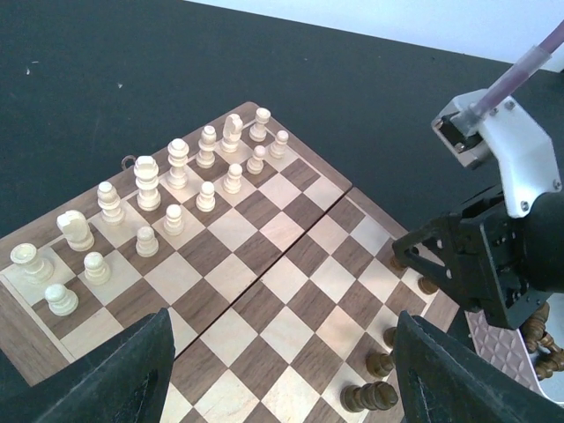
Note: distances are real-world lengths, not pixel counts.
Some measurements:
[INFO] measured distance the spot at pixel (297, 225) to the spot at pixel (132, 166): 0.150 m.
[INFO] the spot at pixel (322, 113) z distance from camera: 0.430 m.
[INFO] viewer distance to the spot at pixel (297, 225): 0.303 m.
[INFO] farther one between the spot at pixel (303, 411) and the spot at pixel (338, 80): The spot at pixel (338, 80).
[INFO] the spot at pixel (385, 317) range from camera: 0.281 m.
